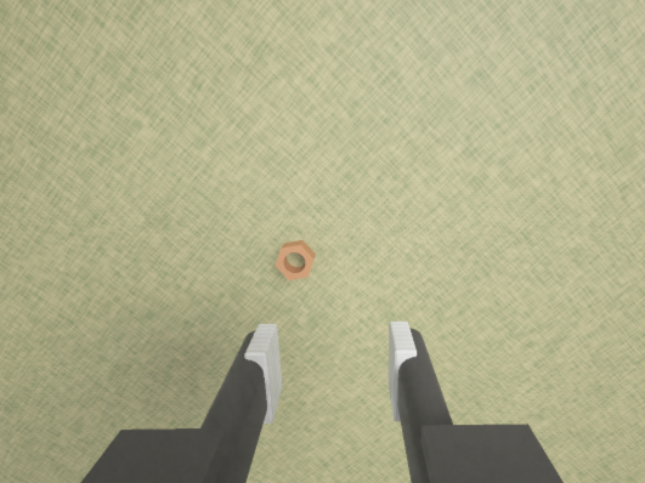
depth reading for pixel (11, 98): 285 mm
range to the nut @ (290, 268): 297 mm
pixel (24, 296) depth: 328 mm
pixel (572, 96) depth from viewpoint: 254 mm
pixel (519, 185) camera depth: 273 mm
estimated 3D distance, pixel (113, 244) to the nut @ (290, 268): 139 mm
